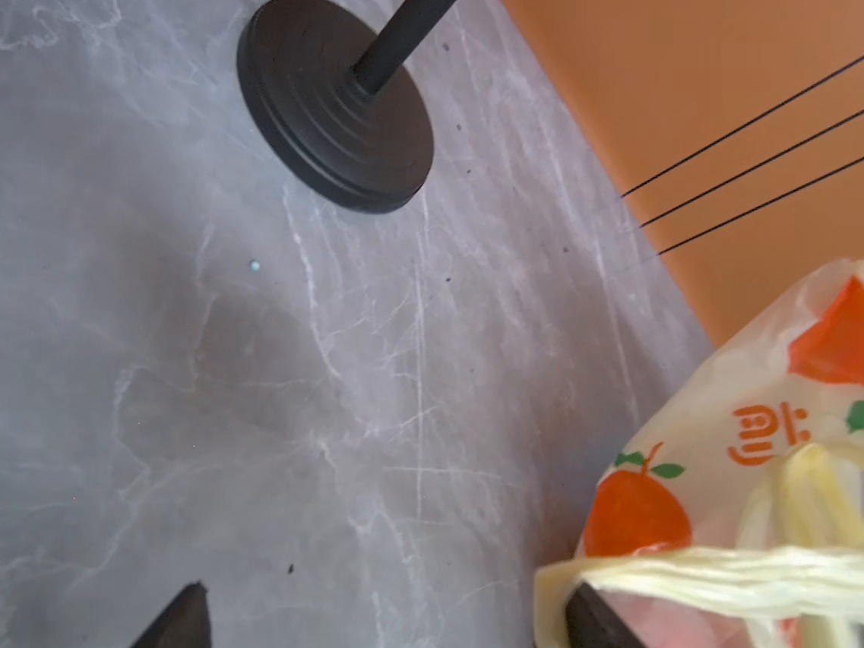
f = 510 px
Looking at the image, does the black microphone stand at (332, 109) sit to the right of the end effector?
No.
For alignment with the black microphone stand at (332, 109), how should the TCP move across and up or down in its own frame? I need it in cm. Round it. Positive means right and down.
[-3, -6]
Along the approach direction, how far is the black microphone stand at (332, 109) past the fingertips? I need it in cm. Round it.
20
